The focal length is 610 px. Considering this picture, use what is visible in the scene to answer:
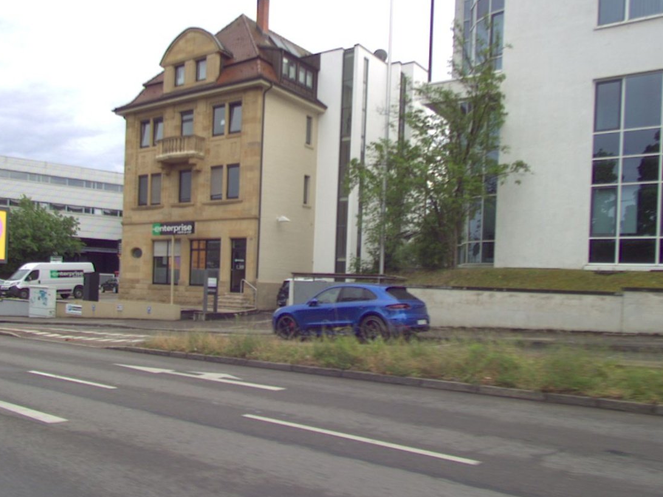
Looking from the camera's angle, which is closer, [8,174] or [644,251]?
[644,251]

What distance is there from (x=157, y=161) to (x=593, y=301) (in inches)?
902

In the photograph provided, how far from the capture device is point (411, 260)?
27478 mm

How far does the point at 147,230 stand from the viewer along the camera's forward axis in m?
33.4

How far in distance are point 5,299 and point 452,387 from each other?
3718cm

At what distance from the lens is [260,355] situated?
40.7ft

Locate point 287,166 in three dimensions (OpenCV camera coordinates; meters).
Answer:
(-2.33, -4.15, 31.67)

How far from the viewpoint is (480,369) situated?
9.64 meters

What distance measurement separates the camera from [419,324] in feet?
51.0

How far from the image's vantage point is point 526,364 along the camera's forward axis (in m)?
9.32

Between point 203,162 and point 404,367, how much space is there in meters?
23.4

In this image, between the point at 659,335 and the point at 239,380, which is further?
the point at 659,335

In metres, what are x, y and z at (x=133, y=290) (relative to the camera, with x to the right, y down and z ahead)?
(-11.34, 2.32, 33.57)

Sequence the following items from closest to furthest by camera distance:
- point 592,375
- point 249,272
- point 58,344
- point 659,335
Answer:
point 592,375
point 659,335
point 58,344
point 249,272

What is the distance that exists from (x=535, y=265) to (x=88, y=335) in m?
16.3

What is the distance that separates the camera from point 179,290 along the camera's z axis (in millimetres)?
31682

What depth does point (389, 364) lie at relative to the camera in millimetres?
10347

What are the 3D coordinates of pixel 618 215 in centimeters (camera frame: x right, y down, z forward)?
(918, -100, 2077)

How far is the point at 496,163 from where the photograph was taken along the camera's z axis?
2275 centimetres

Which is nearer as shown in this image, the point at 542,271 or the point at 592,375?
the point at 592,375

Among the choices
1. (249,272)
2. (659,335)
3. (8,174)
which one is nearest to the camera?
(659,335)

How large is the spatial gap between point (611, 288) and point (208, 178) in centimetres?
2004

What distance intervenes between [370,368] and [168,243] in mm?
23919
